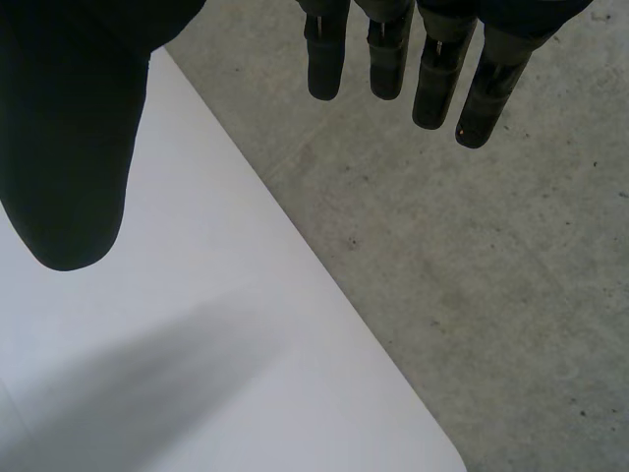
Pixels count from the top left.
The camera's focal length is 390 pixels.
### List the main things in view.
dark robot fingers and thumb, white surface, grey floor

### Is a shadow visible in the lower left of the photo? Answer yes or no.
Yes

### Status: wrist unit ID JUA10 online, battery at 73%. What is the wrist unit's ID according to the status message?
JUA10

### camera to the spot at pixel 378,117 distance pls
0.679 m

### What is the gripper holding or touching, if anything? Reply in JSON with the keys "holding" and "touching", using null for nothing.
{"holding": null, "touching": null}

